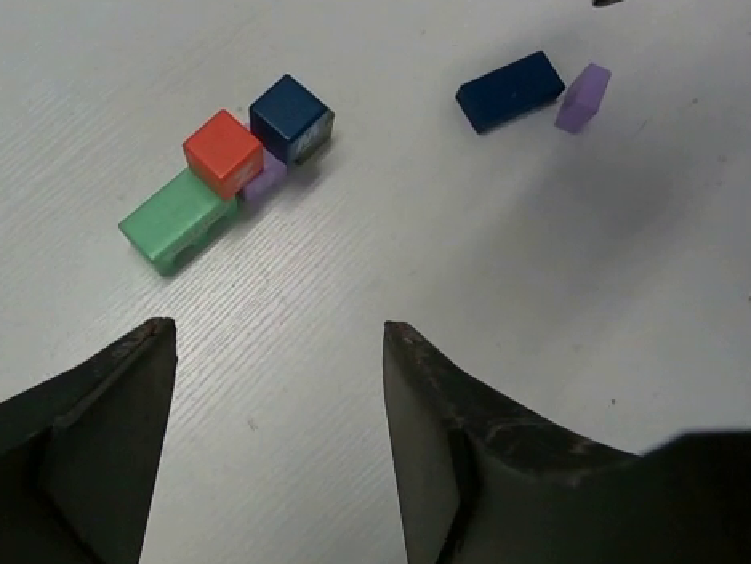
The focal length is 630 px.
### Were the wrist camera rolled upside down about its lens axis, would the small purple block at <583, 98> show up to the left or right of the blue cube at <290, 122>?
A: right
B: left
B

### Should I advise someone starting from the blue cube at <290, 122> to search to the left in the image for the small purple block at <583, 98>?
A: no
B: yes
A

